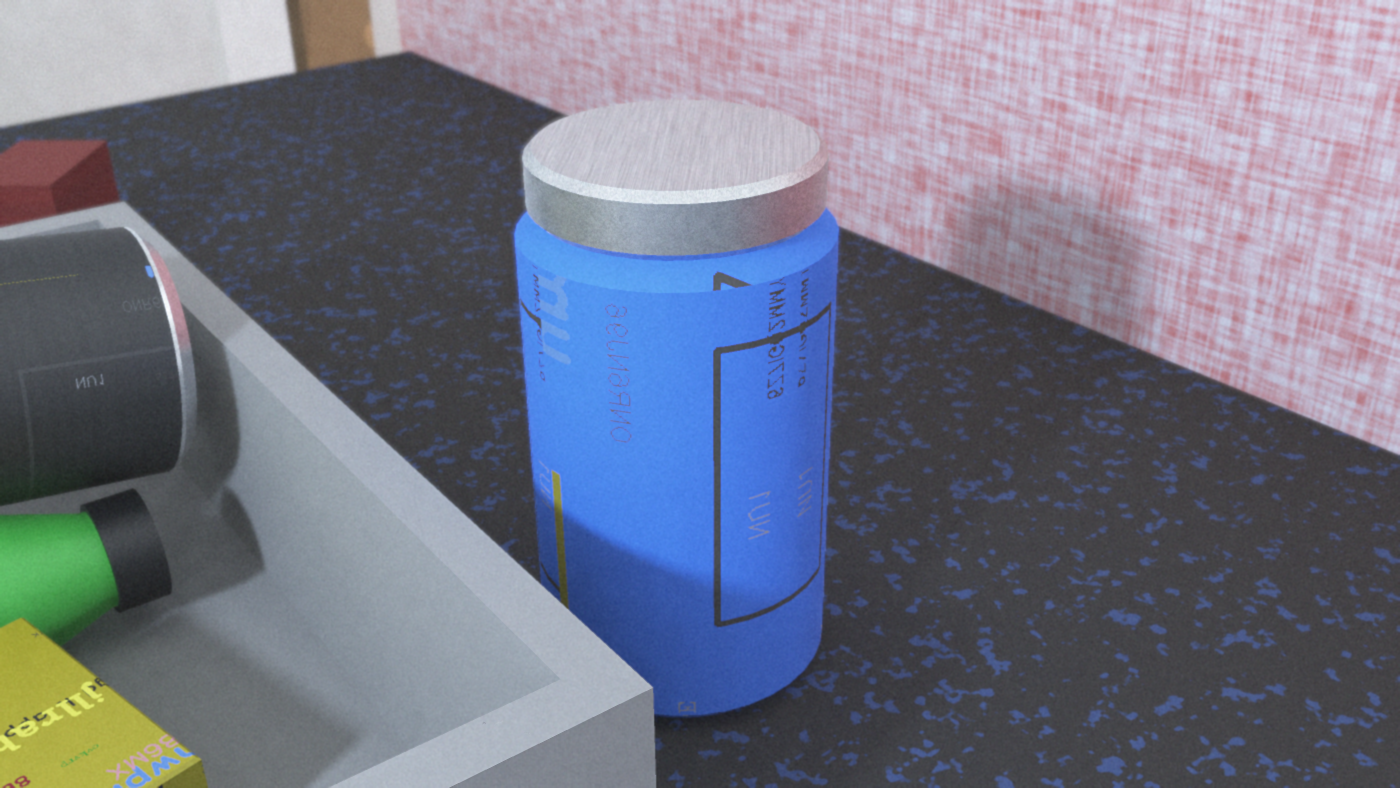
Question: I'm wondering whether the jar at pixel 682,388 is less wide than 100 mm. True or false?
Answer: True

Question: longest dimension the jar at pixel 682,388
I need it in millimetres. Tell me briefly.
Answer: I'd say 147 mm.

